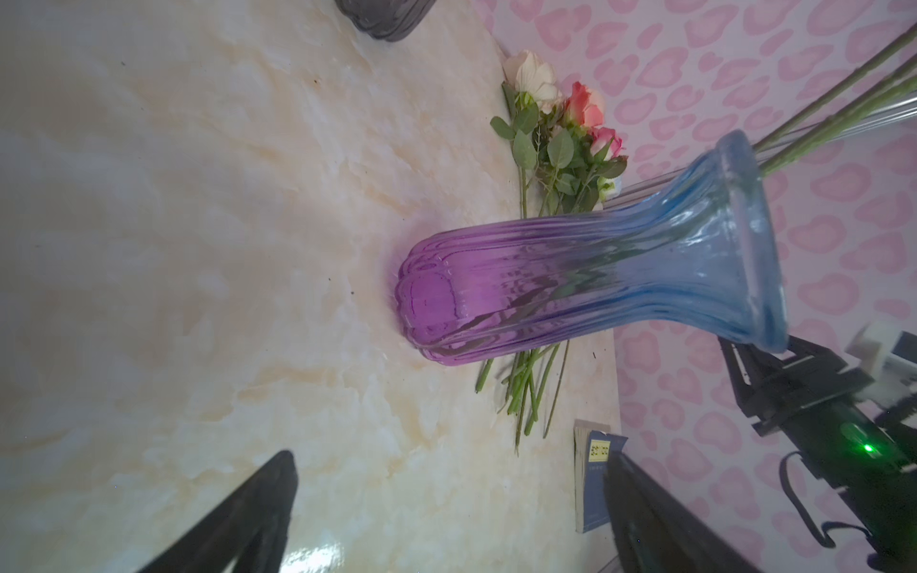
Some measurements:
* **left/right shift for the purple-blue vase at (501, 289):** Right 4 cm.
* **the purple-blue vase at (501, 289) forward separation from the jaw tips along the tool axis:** 12 cm.
